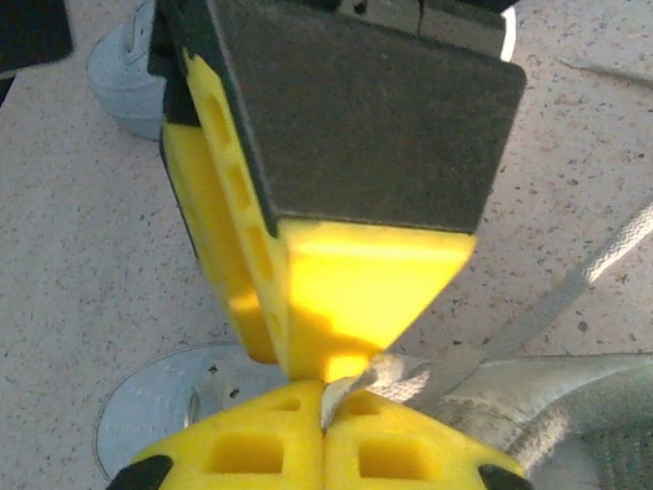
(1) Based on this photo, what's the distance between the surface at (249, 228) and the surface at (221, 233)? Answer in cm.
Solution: 3.5
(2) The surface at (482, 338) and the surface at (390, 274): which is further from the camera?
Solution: surface at (482, 338)
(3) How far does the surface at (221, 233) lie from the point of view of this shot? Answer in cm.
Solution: 11.7
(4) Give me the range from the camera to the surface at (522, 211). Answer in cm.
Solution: 21.5
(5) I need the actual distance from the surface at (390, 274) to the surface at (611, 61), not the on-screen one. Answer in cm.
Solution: 21.0
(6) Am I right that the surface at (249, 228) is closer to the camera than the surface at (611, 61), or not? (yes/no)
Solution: Yes
